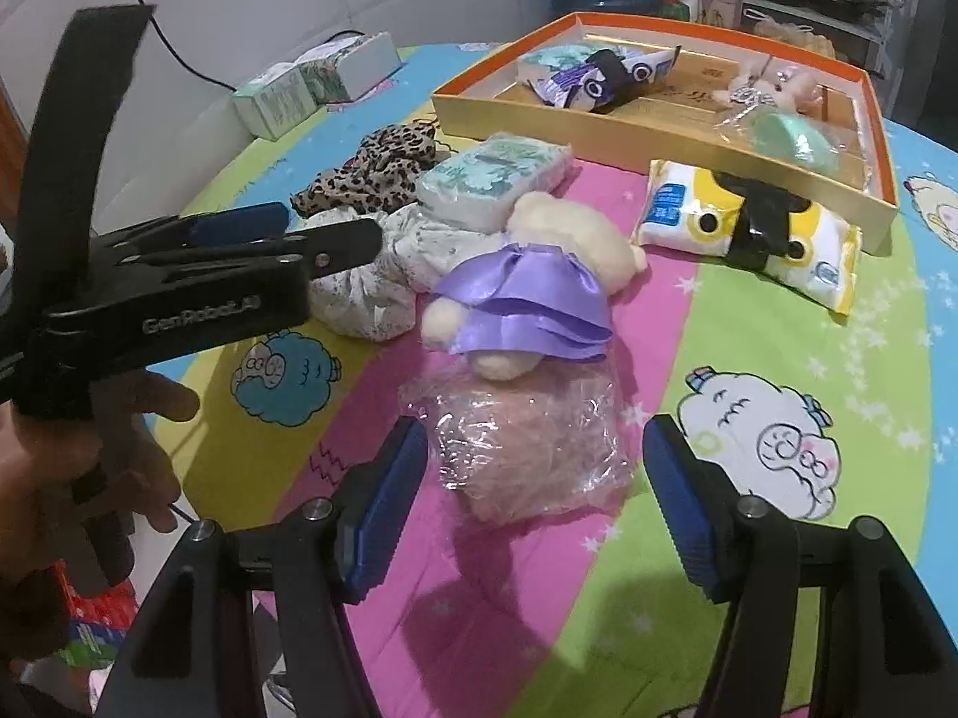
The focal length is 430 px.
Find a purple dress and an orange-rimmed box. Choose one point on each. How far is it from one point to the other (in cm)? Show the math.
Purple dress: at (533, 298), depth ≈ 12.1 cm
Orange-rimmed box: at (482, 103), depth ≈ 24.6 cm
Gap in the image plane ≈ 13.2 cm
Depth gap = 24.6 - 12.1 = 12.5 cm
Straight-line distance = sqrt(gap in the image plane^2 + depth gap^2) = sqrt(13.2^2 + 12.5^2) = 18.2 cm
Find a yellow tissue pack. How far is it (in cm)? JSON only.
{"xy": [756, 226], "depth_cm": 15.9}
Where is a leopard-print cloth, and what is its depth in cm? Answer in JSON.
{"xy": [390, 160], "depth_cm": 23.4}
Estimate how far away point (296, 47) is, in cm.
41.0
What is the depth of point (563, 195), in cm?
22.2
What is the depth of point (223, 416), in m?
0.174
